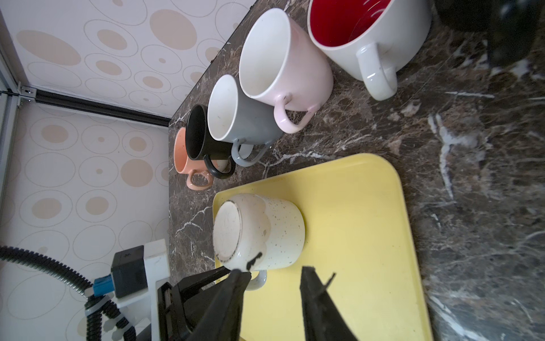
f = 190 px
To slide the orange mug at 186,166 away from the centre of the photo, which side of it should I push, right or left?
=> right
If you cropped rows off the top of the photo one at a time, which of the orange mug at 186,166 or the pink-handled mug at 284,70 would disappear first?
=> the pink-handled mug
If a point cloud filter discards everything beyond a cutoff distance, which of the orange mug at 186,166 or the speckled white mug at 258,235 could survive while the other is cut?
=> the speckled white mug
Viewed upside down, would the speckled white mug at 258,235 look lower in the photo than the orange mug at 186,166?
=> no
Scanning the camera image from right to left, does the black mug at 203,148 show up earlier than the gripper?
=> no
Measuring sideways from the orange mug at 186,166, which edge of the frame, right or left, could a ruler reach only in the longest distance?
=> right
